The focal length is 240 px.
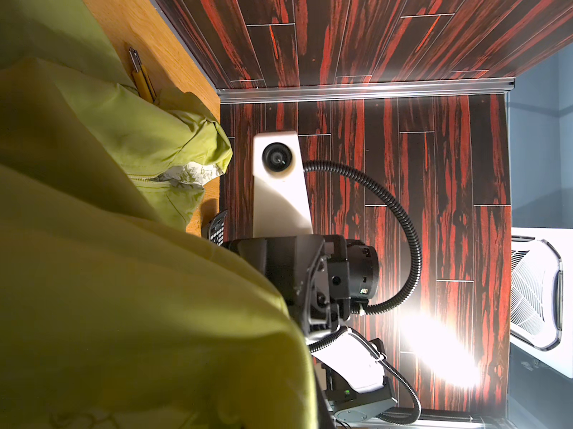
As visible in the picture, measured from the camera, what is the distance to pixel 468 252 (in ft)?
2.526

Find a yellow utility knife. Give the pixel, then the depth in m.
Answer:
[143,79], 0.409 m

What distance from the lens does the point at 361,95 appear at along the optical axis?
0.814 metres

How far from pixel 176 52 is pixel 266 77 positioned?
28.9 cm

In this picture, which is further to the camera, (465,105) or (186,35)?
(465,105)

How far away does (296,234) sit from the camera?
0.173 metres

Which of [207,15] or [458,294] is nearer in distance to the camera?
[207,15]

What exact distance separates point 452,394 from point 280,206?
970 mm

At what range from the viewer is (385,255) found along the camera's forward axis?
2.601 feet

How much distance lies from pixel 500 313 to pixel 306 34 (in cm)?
95.0

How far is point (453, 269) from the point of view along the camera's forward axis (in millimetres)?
773

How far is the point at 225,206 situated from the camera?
844 millimetres

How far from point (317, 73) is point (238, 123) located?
303mm

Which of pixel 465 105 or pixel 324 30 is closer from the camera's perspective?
pixel 324 30

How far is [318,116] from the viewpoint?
832 mm

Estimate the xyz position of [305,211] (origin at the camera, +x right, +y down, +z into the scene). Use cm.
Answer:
(1.5, -0.2, 18.1)

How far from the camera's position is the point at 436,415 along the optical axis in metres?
0.756

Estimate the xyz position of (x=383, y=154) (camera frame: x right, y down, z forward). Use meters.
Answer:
(0.324, -0.187, 0.807)

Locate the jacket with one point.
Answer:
(80, 278)
